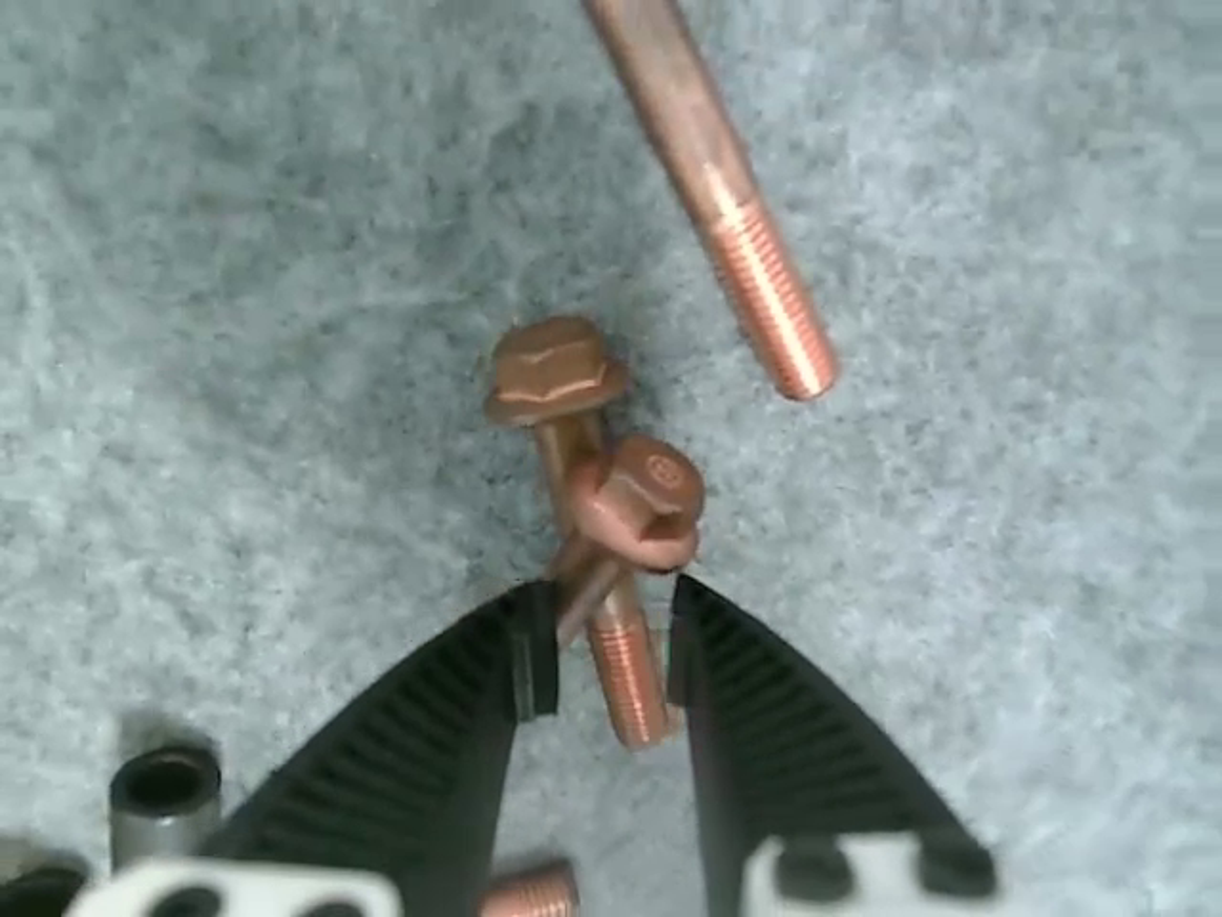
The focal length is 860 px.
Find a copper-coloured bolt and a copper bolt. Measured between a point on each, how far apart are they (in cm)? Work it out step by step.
Copper-coloured bolt: pixel (638, 495), depth ≈ 10.9 cm
Copper bolt: pixel (646, 37), depth ≈ 10.3 cm
Gap in the image plane ≈ 5.5 cm
Depth gap = 10.9 − 10.3 = 0.6 cm
Distance = √(gap in the image plane² + depth gap²) = √(5.5² + 0.6²) = 5.5 cm
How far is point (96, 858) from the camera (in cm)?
16.8
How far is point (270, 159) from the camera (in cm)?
11.9
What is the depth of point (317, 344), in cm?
12.9
